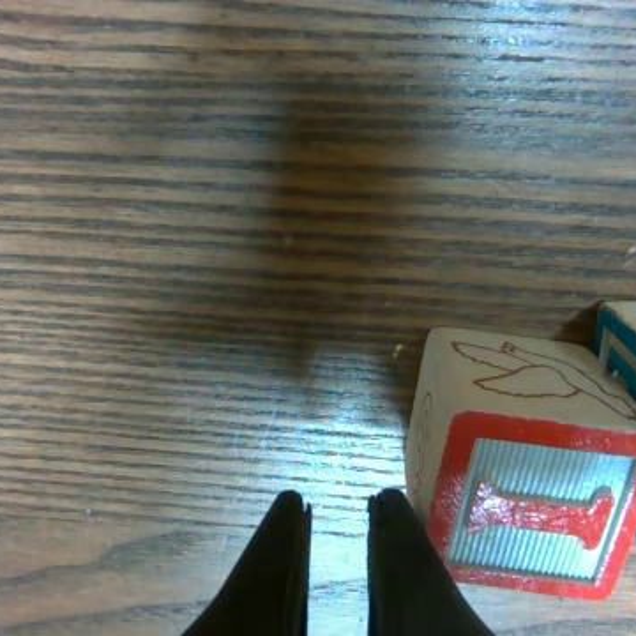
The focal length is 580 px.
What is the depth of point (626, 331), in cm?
8.9
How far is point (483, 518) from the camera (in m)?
0.080
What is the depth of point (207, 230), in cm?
10.0
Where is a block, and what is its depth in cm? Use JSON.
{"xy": [534, 442], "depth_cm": 7.6}
